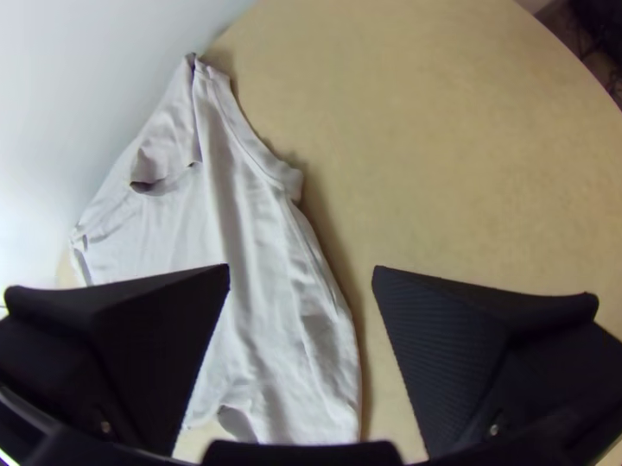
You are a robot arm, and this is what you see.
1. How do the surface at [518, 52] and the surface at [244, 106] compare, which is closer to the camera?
the surface at [518, 52]
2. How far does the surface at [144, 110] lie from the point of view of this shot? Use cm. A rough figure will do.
about 44 centimetres
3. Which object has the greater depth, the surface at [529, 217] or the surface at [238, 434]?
the surface at [238, 434]
